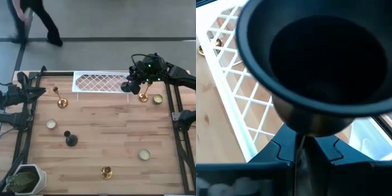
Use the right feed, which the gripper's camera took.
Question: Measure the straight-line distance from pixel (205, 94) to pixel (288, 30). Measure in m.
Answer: ~0.375 m

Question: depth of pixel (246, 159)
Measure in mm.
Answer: Maybe 176 mm.

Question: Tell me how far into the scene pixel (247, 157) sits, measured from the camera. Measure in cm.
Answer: Depth: 17.7 cm.

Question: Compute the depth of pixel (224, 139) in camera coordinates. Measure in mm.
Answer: The depth is 342 mm.

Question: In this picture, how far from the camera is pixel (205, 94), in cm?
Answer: Maybe 39.5 cm.

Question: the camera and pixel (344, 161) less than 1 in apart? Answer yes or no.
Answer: No

